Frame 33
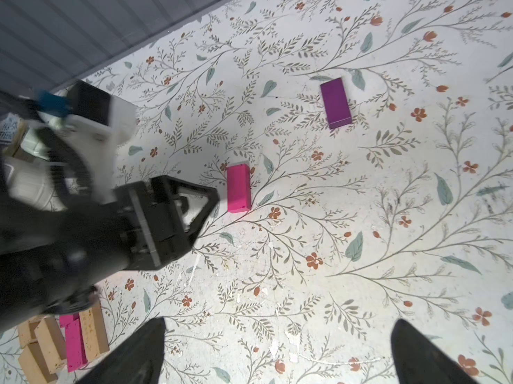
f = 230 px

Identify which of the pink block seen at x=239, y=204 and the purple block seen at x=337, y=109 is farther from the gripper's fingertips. The purple block.
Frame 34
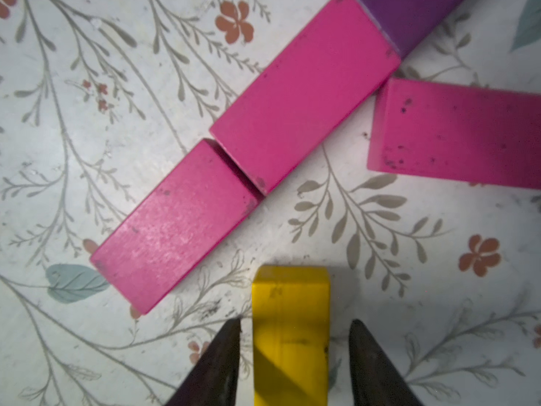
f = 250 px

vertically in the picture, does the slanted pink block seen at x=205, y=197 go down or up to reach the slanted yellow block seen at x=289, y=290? Down.
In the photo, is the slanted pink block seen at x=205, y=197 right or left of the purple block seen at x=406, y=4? Left.
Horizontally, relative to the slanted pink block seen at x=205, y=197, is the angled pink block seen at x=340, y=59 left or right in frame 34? Right.
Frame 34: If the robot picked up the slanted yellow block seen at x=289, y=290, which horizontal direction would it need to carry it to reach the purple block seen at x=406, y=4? Right.
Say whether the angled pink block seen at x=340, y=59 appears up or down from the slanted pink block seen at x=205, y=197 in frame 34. Up.
